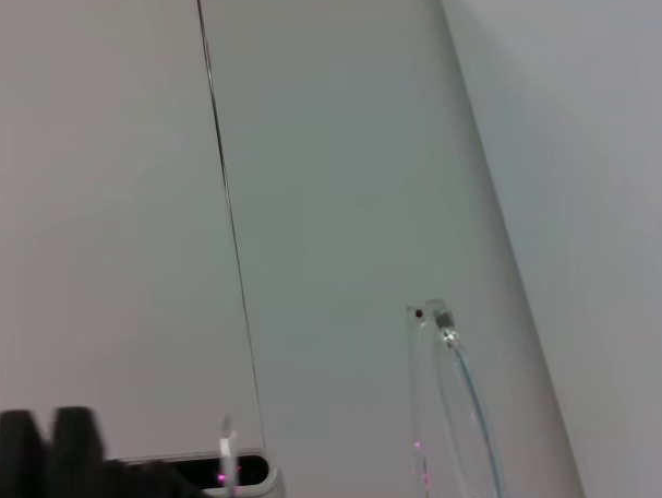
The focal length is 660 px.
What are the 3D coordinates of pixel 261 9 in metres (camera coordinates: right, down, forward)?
(-0.100, -0.343, 0.952)

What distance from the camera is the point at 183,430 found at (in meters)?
0.778

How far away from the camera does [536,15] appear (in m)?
0.713

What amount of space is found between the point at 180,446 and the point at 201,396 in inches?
2.33

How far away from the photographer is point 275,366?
2.690ft

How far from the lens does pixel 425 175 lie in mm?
911

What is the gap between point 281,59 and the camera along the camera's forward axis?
36.75 inches

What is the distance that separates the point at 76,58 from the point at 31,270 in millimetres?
302

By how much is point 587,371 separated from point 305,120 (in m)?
0.483

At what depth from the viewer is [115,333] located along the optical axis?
2.643ft

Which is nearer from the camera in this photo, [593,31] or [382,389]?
[593,31]

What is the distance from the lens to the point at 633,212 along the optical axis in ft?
2.023

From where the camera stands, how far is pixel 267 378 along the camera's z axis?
0.813 meters

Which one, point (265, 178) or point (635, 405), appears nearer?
point (635, 405)

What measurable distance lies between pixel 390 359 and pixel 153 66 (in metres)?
0.515

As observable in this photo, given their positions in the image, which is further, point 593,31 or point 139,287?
point 139,287

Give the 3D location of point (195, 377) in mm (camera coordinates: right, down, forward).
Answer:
(-163, 155, 802)

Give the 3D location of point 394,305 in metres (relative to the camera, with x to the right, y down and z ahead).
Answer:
(0.083, 0.074, 0.864)

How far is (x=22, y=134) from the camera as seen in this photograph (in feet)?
2.864

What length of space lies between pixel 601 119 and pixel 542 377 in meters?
0.360

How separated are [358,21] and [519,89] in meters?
0.299
